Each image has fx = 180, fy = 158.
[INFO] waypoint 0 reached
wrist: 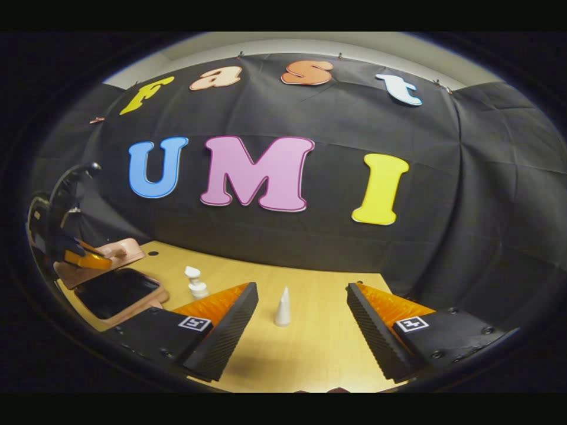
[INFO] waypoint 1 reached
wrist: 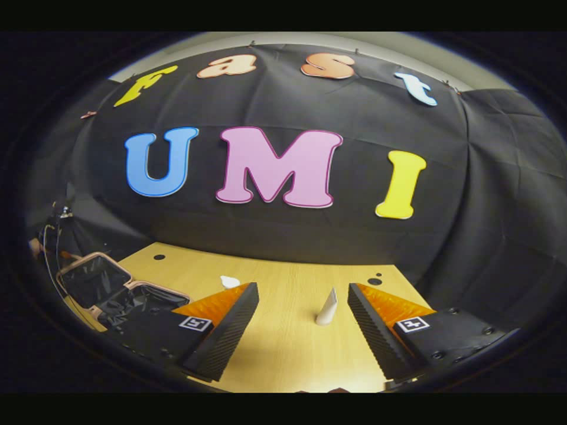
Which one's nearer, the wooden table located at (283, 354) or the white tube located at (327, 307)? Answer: The wooden table is the nearer one.
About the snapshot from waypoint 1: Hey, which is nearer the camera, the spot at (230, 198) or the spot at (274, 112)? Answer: The spot at (274, 112), it seems.
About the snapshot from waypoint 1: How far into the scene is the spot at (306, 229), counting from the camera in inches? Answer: 24.0 inches from the camera.
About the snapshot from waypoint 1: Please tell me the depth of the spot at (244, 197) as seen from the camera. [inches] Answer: 22.7 inches or so.
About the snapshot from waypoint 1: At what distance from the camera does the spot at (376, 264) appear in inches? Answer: 25.7 inches, roughly.
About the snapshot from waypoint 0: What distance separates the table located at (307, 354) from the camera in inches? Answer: Looks like 10.1 inches.
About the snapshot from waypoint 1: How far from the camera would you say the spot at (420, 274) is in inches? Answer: 26.0 inches, roughly.
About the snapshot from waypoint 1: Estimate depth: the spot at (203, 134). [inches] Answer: It's about 19.6 inches away.
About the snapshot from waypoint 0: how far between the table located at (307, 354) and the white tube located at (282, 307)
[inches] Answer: Approximately 5.8 inches.
